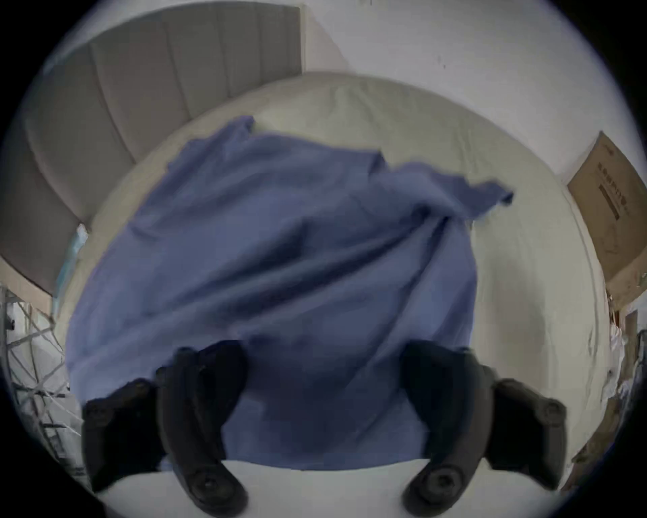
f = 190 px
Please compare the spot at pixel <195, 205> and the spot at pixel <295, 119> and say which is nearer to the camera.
spot at pixel <195, 205>
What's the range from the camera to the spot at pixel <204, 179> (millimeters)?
172
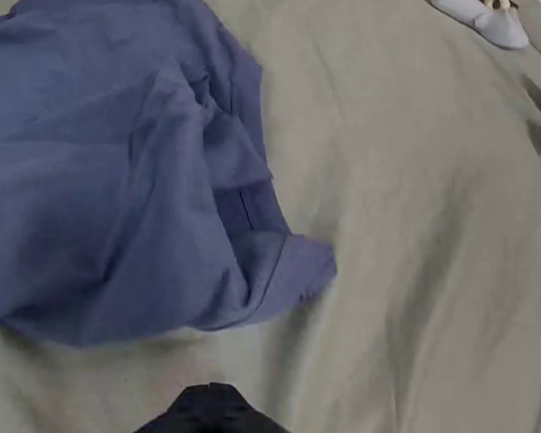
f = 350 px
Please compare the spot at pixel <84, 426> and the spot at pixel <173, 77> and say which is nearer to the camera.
spot at pixel <84, 426>
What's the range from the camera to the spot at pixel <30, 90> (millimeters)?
212
